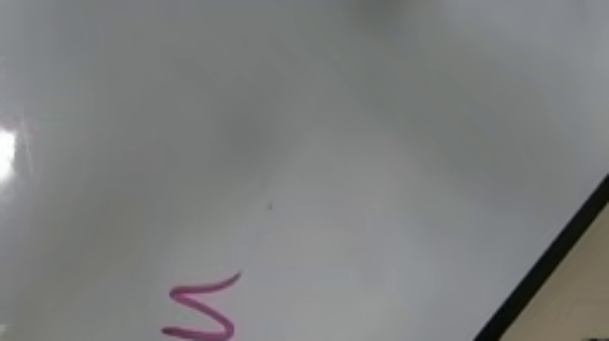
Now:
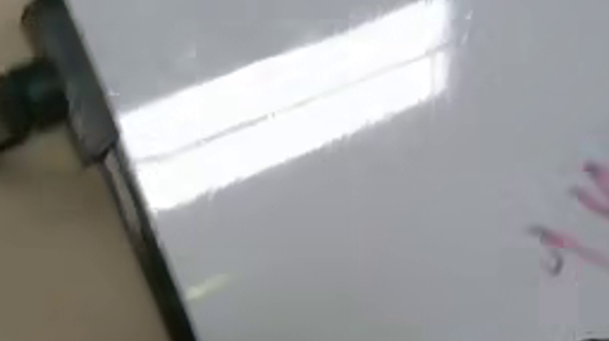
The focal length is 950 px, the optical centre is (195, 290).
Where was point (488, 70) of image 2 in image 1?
[5, 229]
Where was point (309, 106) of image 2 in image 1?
out of view
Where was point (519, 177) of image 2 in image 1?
out of view
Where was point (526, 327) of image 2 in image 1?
out of view
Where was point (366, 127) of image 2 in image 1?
out of view
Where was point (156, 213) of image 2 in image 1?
out of view
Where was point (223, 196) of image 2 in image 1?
out of view
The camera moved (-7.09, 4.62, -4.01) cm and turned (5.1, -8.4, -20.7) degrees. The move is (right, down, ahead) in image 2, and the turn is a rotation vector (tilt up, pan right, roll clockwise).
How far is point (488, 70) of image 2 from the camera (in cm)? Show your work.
Match in image 1: (5, 229)
Lens distortion: small
Without the rotation = (5, 229) rotated by (-5.1, 8.4, 20.7) degrees = (162, 275)
Shift in x = 162 − 488 = -326 px
Pixels from centre = 162 − 195 = -33 px
Depth = (focal length × move right − pixels from centre × move ahead) / shift = (950 × (-7.09) − (-33) × (-4.01)) / (-326) = (-6735.5 − 132.33) / (-326) = -6867.83 / (-326) = 21.1 cm
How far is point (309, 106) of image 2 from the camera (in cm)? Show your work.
Match in image 1: out of view, so can't triangulate
Estimated depth ≈ 19.4 cm
